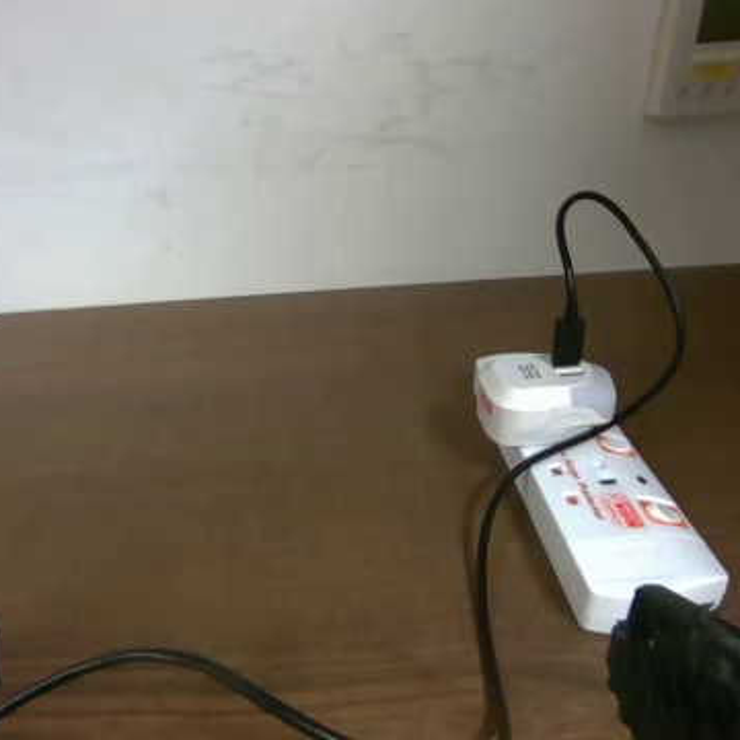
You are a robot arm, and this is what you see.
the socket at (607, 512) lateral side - right
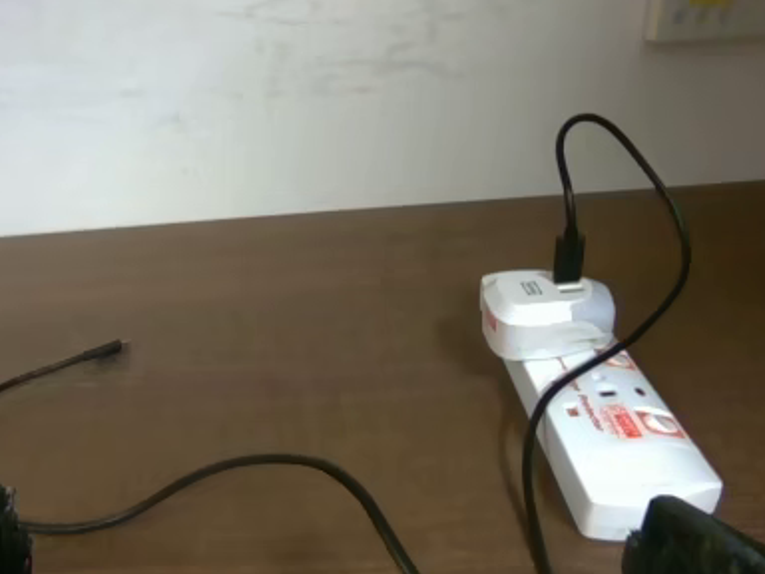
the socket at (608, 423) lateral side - right
